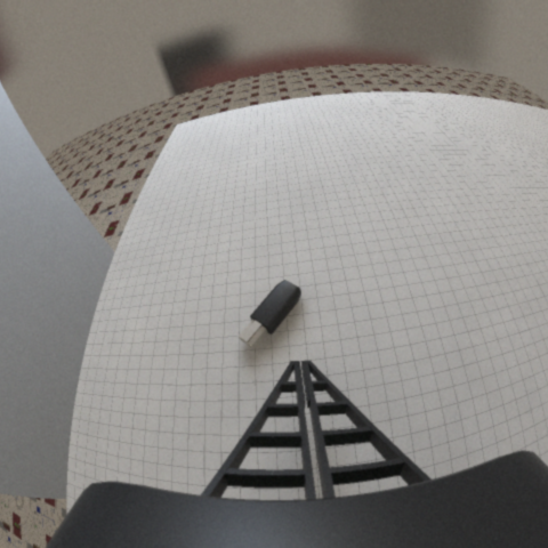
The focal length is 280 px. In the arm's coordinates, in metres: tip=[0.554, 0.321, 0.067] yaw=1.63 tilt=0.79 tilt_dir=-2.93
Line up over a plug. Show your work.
Plug: pixel (271, 313)
Going straight down, the gripper lands at: (303, 374)
Error right in the image: about -0.018 m
Error up in the image: about 0.038 m
Image right, in the arm's axes = (cos(yaw), sin(yaw)) = (cos(1.63), sin(1.63)) = (-0.059, 0.998)
Image up, in the arm's axes = (-sin(yaw), cos(yaw)) = (-0.998, -0.059)
Move = error right * image right + error up * image up = -0.018 * (-0.059, 0.998) + 0.038 * (-0.998, -0.059) = (-0.037, -0.020) m
Target = tip + move = (0.554, 0.321) + (-0.037, -0.020) = (0.517, 0.301) m
Distance to move = sqrt((-0.037)^2 + (-0.020)^2) = 0.042 m
Lined up before moving (within 0.02 m)? 0.042 >= 0.02, so no
